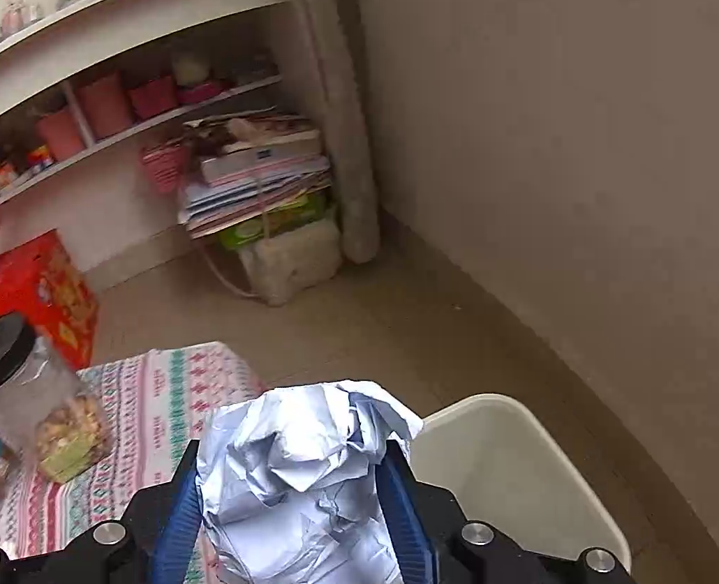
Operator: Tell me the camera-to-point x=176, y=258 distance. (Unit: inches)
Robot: 48.6
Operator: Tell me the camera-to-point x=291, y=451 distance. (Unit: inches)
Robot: 3.8
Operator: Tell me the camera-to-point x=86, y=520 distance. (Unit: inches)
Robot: 12.0
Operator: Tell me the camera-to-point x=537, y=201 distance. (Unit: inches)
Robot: 22.4
